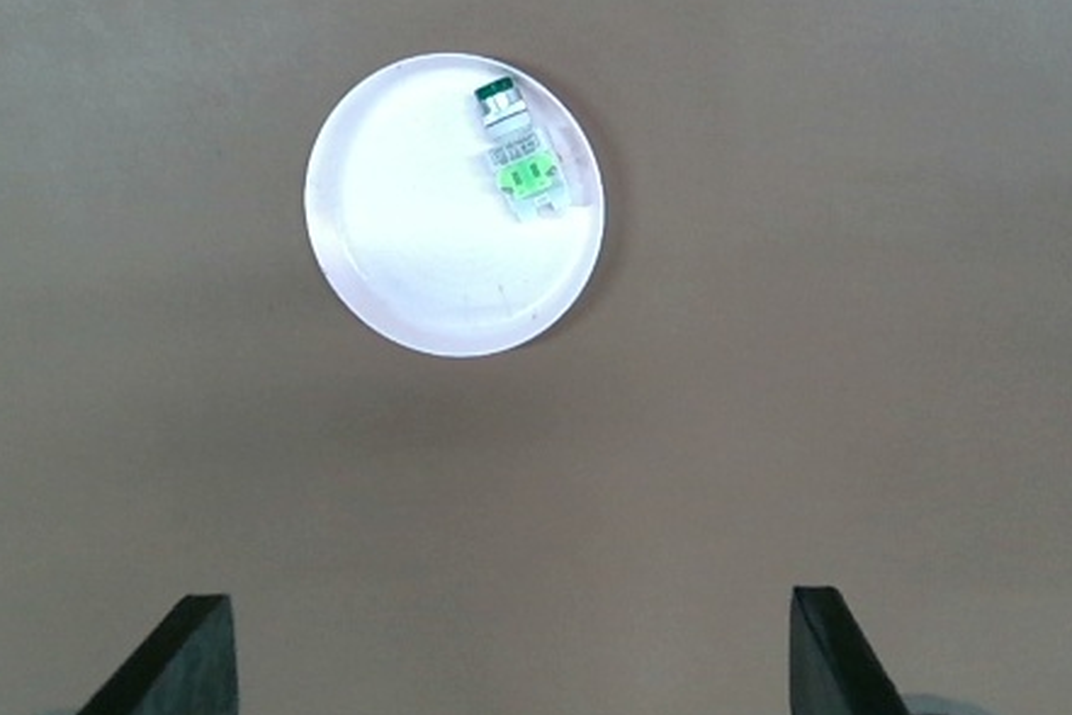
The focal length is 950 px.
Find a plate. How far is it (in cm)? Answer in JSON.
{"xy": [421, 249], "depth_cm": 59.1}
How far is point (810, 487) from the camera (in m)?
0.59
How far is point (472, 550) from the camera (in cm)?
62.8
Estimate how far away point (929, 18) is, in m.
0.53
